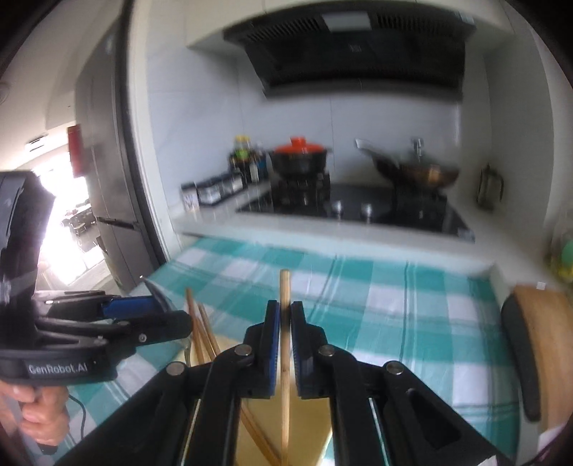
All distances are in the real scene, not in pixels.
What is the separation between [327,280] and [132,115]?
783 millimetres

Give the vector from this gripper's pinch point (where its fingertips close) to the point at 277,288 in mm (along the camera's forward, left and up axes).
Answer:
(330, 13, -48)

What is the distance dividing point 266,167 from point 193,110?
0.481 meters

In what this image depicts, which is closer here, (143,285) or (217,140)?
(143,285)

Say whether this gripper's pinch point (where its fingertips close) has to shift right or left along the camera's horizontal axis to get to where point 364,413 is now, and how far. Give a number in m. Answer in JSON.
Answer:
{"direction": "right", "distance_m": 0.022}

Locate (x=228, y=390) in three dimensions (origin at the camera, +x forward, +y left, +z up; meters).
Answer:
(0.057, 0.017, -0.045)

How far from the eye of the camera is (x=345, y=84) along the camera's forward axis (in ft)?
2.244

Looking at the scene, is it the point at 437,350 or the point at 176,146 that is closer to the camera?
the point at 437,350

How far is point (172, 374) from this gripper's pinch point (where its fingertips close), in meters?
0.079

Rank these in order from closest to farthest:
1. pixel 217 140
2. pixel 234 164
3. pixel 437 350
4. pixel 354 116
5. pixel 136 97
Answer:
pixel 437 350 → pixel 136 97 → pixel 354 116 → pixel 217 140 → pixel 234 164

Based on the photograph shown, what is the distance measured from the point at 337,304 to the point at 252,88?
1.103 meters

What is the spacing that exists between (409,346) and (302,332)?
306 mm

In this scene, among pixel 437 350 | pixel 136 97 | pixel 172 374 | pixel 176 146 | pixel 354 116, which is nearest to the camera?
pixel 172 374

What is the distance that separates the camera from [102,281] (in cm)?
180.1

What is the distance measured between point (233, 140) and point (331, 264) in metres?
0.844

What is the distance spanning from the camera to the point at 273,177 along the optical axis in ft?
3.621

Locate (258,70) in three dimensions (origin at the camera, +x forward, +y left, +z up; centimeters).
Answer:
(72.4, 10.6, 77.2)

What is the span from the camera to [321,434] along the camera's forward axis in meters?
0.195

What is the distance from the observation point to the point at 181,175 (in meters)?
0.757

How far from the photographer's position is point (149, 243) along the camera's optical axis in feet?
2.617

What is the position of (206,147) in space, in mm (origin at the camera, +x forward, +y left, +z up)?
(851, 334, 441)

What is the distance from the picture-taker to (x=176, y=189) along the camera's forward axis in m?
0.753

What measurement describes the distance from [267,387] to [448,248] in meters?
0.536

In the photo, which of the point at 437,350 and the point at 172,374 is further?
the point at 437,350

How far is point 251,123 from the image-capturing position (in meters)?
1.021

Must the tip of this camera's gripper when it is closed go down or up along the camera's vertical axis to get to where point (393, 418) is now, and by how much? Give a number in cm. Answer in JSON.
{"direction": "down", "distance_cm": 1.6}

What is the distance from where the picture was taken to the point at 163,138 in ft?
2.096
